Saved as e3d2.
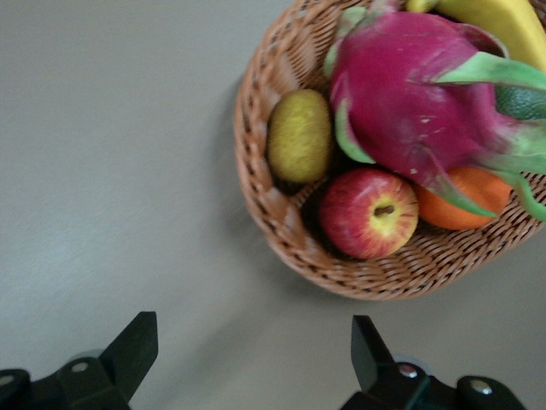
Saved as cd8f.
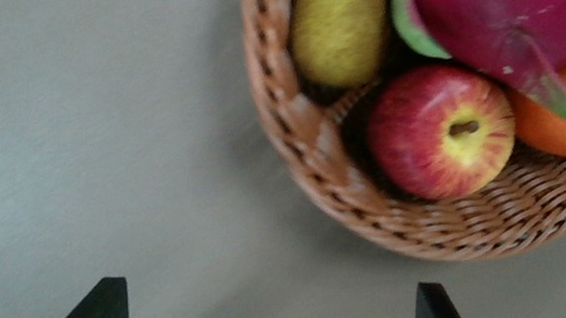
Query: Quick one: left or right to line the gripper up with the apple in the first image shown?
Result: right
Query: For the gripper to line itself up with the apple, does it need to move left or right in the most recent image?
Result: right
